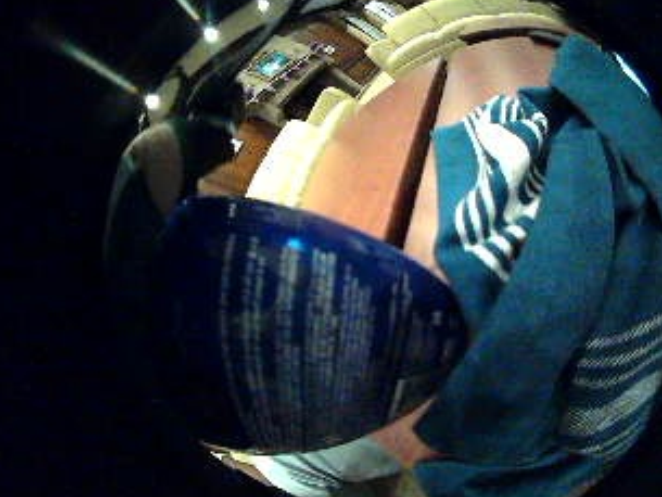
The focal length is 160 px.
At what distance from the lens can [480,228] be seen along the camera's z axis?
0.049 m

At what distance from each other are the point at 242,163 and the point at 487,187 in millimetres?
2770

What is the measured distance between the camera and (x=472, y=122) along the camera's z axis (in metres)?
0.076

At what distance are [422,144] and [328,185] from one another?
0.896ft

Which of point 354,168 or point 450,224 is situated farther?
point 354,168

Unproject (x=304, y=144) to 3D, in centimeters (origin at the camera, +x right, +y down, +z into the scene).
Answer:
(-23.4, -80.3, 115.8)

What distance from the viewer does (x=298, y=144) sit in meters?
1.163

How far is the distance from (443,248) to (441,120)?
20.4 cm

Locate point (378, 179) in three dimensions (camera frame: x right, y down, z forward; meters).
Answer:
(0.064, -0.099, 0.215)

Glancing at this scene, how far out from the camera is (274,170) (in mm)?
1181

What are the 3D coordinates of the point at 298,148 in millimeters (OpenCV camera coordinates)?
(-281, -765, 1162)

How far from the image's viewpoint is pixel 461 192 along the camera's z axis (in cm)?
8.3

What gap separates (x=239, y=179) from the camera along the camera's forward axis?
7.063 ft

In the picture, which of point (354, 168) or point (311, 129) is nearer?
point (354, 168)

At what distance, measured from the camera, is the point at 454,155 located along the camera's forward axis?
93 mm

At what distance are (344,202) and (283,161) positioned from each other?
112.8 centimetres

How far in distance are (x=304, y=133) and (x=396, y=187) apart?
52.36 inches

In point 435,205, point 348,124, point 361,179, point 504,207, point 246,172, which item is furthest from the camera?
point 246,172

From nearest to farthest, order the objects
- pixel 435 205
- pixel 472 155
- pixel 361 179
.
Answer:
1. pixel 472 155
2. pixel 435 205
3. pixel 361 179

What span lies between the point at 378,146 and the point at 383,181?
10.0 cm

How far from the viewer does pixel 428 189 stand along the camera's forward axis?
0.129 meters

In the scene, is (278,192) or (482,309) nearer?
(482,309)

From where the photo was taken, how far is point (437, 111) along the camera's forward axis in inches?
6.92
